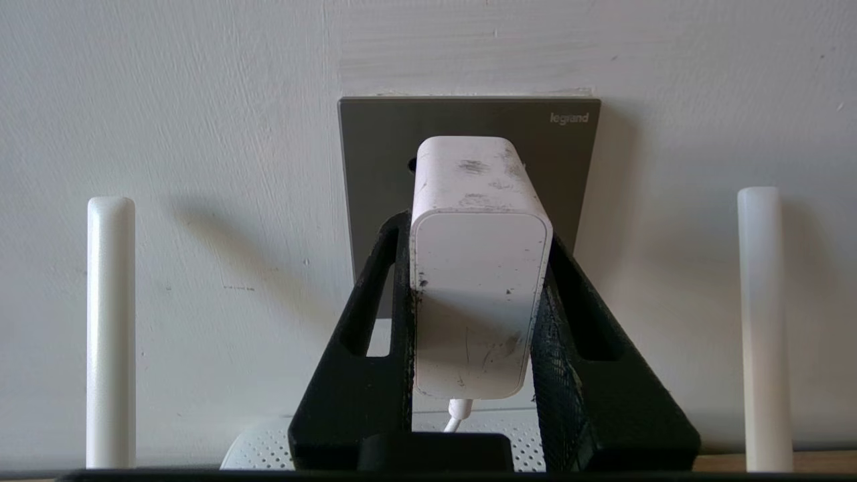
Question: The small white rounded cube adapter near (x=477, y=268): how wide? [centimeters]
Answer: I'd say 3.0 centimeters.

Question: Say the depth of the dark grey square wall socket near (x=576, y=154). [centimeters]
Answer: Estimated at 15.1 centimeters.

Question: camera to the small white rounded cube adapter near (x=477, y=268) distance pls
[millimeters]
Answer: Roughly 97 millimeters from the viewpoint.

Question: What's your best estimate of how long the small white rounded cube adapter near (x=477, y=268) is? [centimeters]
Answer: Looks like 7.4 centimeters.

